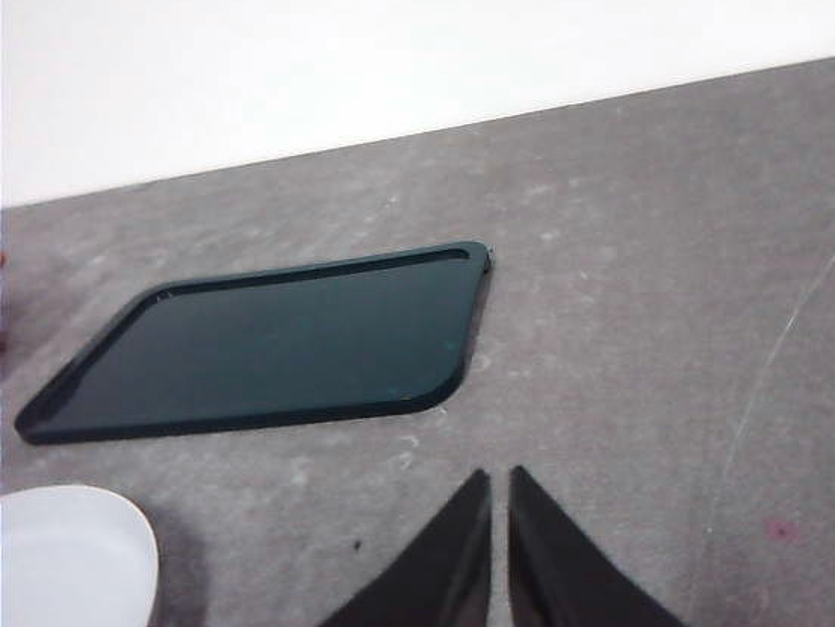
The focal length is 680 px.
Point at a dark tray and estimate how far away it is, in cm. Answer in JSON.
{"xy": [273, 344], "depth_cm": 41.2}
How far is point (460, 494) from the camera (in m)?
0.11
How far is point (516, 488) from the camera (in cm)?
11.2
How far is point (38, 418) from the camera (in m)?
0.39
